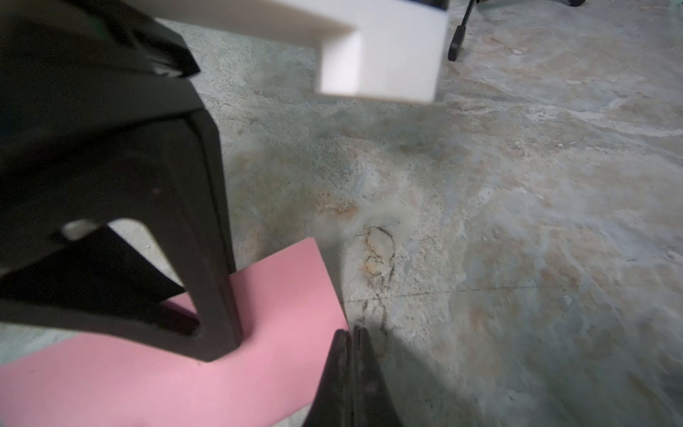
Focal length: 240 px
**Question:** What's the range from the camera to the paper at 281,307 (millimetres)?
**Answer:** approx. 99 mm

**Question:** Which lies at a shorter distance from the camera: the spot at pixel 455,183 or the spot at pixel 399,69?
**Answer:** the spot at pixel 399,69

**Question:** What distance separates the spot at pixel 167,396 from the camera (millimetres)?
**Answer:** approx. 89 mm

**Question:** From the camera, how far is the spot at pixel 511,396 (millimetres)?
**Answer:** approx. 86 mm

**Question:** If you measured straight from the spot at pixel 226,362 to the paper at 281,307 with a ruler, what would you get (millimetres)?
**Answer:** approx. 28 mm

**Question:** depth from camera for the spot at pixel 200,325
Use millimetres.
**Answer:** approx. 85 mm

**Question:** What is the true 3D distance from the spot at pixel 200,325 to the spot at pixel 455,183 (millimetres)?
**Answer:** approx. 137 mm

